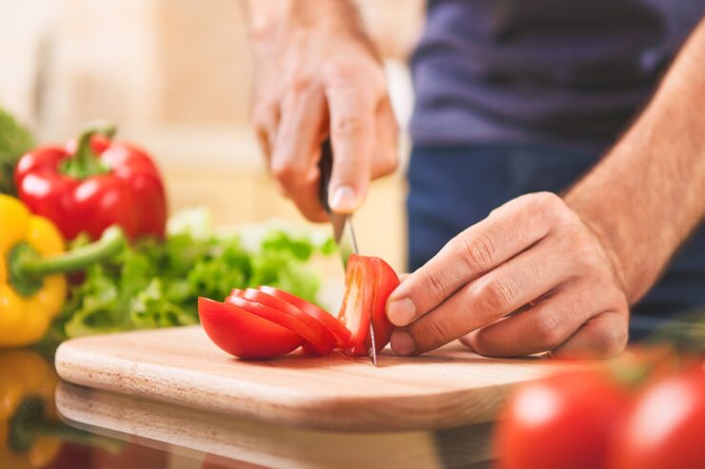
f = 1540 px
(1) Compared with the red bell pepper at (93, 185), is the tomato slice at (286, 319) closer to the camera? Yes or no?
Solution: Yes
(2) farther from camera: the spot at (471, 244) or the spot at (431, 220)?
Solution: spot at (431, 220)
(3) From this vantage point, how far off is the knife (mm)?
Solution: 905
